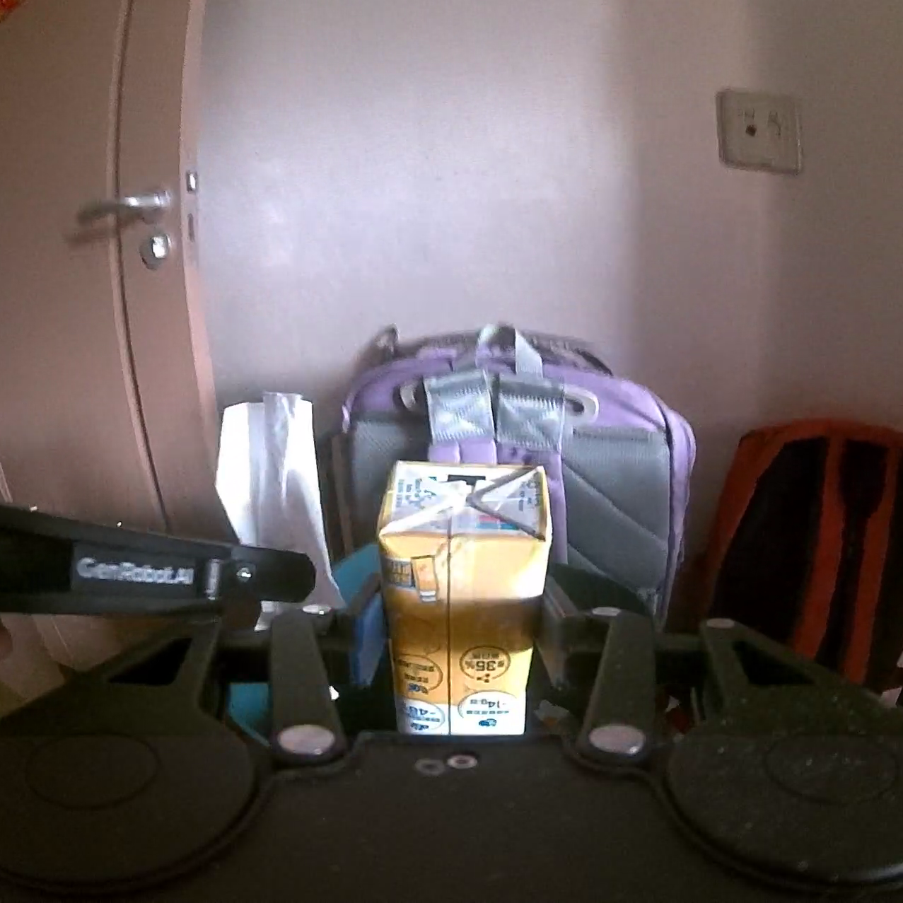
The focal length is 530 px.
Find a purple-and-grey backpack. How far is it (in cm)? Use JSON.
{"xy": [524, 400], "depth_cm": 38.8}
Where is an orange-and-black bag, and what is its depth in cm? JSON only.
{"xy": [830, 521], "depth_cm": 43.2}
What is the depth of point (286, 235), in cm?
63.4
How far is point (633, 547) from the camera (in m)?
0.41
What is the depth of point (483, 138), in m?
0.51
